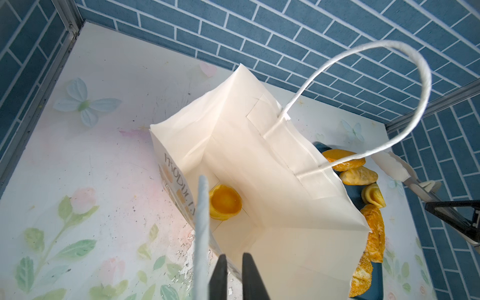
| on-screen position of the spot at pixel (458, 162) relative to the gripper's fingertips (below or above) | Above. |
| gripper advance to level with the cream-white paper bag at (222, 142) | 19.8 cm. |
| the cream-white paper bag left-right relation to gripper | Left. |
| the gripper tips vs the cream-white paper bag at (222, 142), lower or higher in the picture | Lower. |
